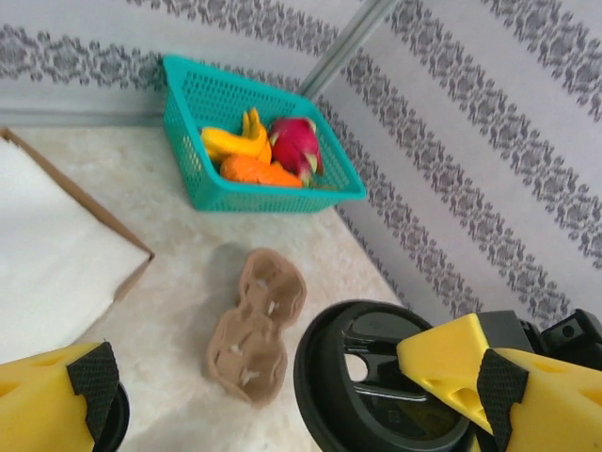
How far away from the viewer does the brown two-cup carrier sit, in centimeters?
47.0 centimetres
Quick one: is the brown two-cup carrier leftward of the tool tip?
yes
